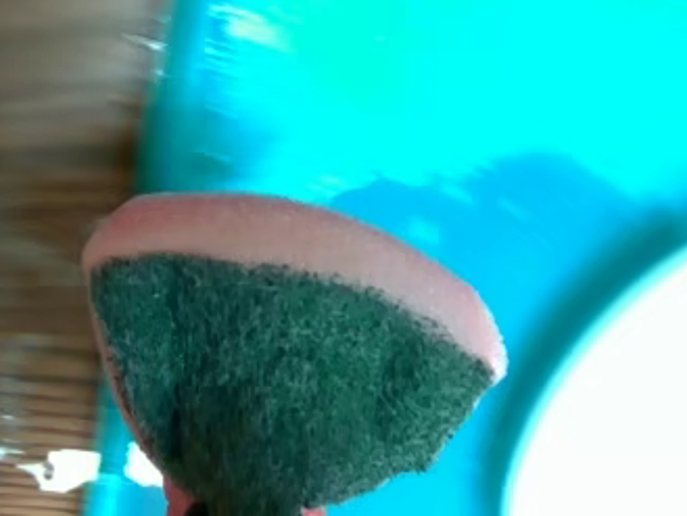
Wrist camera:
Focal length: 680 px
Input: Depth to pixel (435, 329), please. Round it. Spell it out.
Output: nine centimetres
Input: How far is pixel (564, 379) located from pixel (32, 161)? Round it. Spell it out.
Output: eighteen centimetres
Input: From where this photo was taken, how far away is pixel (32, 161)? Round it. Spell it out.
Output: seventeen centimetres
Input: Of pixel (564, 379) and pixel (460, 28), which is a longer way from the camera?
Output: pixel (564, 379)
